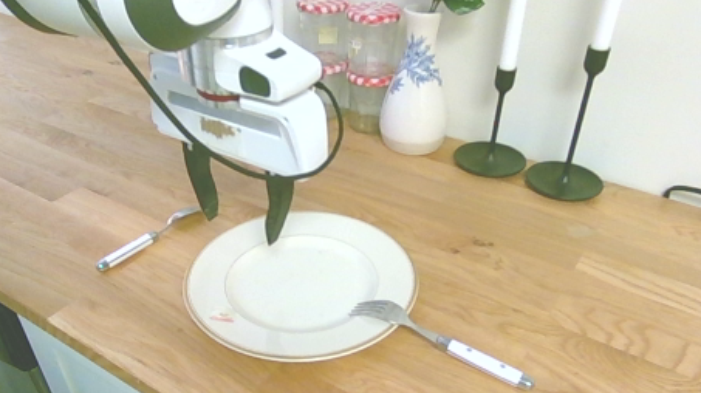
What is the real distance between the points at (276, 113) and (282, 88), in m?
0.026
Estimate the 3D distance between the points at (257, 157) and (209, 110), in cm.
6.6
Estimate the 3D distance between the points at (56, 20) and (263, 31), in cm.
16.3
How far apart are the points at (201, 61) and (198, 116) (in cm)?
8.3
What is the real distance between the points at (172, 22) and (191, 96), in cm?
17.2
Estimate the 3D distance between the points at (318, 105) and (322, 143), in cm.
3.4
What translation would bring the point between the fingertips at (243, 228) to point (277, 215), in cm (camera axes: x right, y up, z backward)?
4.2, 0.9, 5.1
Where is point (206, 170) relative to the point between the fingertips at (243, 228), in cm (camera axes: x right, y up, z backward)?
-3.6, 5.9, 2.4
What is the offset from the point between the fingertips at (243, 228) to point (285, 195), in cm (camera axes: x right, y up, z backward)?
5.0, 2.9, 5.9
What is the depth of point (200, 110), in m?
0.587
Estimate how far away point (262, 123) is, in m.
0.550
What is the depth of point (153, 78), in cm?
59.9
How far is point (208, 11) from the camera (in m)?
0.435
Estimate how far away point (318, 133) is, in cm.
54.6
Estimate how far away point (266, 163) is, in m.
0.570
